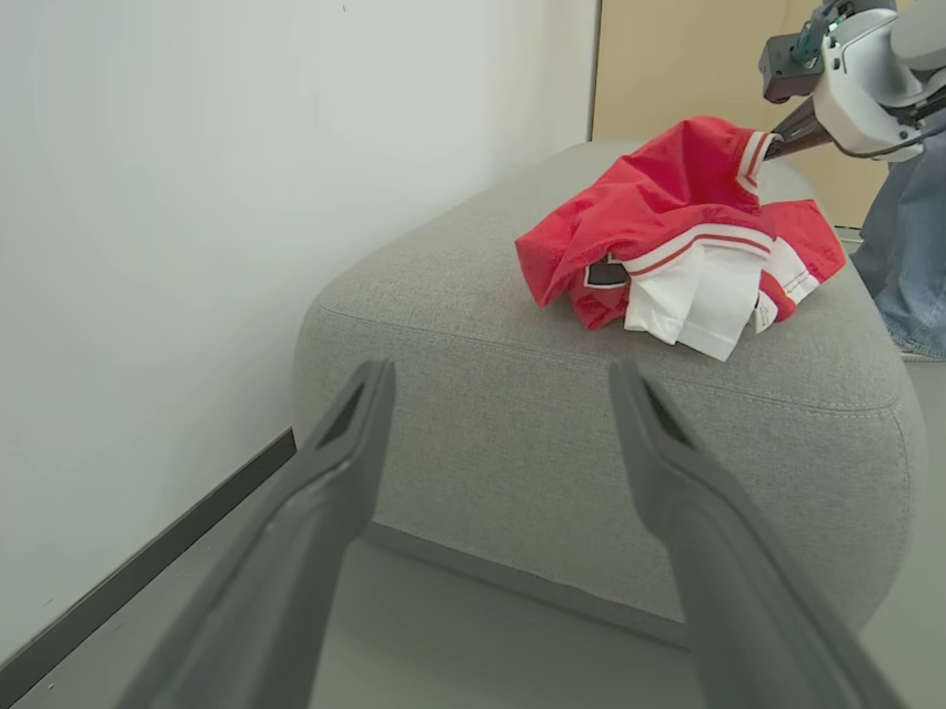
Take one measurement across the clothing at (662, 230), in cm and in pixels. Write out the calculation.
True size ~ 17.8 cm
Opposite edges: (616, 161), (736, 342)
Size in the image = sqrt((736 - 616)**2 + (342 - 161)**2) = 217 px
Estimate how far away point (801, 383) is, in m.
0.41
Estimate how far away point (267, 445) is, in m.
0.79
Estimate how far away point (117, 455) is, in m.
0.58
